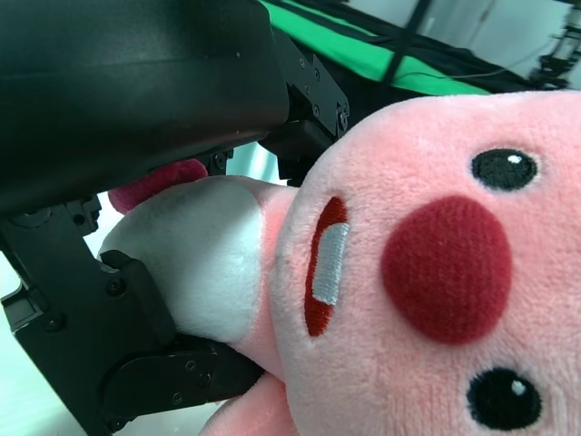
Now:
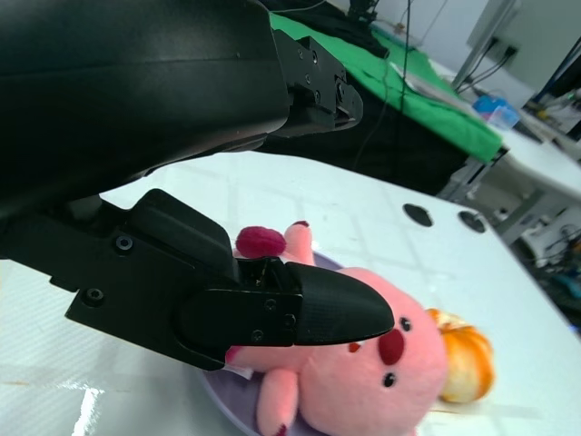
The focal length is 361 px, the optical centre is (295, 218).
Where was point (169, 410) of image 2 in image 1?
out of view
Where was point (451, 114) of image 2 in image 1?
out of view
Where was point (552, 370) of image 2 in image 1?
out of view
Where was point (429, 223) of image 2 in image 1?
out of view
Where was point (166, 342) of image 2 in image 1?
on the gripper
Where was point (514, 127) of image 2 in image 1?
out of view
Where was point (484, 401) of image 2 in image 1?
out of view
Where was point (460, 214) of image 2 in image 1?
out of view
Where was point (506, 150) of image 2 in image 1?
out of view
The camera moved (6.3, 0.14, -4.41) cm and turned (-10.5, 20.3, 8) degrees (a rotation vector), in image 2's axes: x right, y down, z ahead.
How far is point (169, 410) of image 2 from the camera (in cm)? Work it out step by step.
Match in image 1: out of view, so can't triangulate
Depth by eye ≈ 24.9 cm
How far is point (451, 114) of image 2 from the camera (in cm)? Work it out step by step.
Match in image 1: out of view, so can't triangulate
Depth by eye ≈ 92.9 cm
